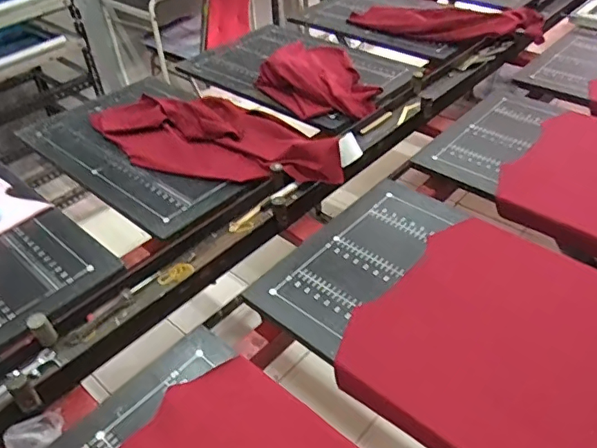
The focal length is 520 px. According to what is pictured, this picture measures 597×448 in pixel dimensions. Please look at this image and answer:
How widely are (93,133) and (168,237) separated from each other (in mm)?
463

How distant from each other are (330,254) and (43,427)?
1.606 ft

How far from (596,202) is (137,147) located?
1.117 metres

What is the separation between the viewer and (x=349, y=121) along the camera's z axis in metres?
1.275

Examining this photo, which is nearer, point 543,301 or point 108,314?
point 108,314

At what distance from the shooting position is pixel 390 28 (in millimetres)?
1740

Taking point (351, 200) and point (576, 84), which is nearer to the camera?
point (576, 84)

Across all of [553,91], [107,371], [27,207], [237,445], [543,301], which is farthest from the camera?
[107,371]

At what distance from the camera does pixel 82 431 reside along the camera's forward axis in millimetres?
661

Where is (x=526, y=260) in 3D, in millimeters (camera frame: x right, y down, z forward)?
(392, 63, 890)

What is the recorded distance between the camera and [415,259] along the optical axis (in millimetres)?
928

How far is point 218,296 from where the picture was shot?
2.079 metres

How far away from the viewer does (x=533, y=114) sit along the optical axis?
1.241m

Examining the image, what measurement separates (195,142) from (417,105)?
0.545 m

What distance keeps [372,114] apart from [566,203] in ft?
1.835

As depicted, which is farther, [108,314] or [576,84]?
[576,84]

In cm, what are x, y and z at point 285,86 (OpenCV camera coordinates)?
(-3.4, -36.4, 137.8)

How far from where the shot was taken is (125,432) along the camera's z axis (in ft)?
2.209

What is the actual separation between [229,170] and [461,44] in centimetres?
91.7

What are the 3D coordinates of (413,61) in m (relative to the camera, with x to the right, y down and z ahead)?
(0.361, -0.510, 1.628)

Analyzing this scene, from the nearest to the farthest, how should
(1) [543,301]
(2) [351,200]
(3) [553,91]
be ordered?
(1) [543,301], (3) [553,91], (2) [351,200]

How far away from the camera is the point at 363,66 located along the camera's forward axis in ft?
5.056

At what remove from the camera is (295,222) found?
983 mm
